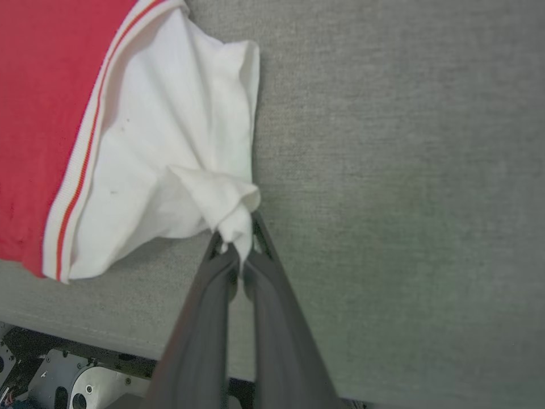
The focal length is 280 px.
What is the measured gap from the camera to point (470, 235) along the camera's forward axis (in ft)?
0.360

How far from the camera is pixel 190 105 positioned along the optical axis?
0.383ft

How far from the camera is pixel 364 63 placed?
0.378ft

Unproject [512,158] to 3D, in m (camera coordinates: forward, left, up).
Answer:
(0.108, -0.086, 0.017)

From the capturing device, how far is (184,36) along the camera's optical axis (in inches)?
4.45

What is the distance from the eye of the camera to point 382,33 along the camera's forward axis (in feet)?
0.378

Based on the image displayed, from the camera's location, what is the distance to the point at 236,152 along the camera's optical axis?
11.7 centimetres

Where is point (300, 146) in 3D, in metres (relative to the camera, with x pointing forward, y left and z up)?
(0.117, -0.011, 0.024)

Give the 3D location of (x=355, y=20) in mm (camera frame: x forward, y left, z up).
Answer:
(117, -34, 76)

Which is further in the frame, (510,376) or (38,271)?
(38,271)

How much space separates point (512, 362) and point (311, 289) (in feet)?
0.258

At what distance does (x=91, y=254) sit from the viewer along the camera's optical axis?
129 millimetres

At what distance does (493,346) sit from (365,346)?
0.046 metres

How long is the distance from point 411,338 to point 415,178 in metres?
0.064

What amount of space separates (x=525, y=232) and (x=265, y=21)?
0.425 ft

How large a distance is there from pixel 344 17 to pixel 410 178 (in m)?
0.072

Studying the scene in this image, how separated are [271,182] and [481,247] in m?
0.081

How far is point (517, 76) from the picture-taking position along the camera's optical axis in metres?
0.109

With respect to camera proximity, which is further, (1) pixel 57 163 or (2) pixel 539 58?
(1) pixel 57 163

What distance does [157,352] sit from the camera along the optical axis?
0.138 metres

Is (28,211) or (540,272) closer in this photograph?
(540,272)
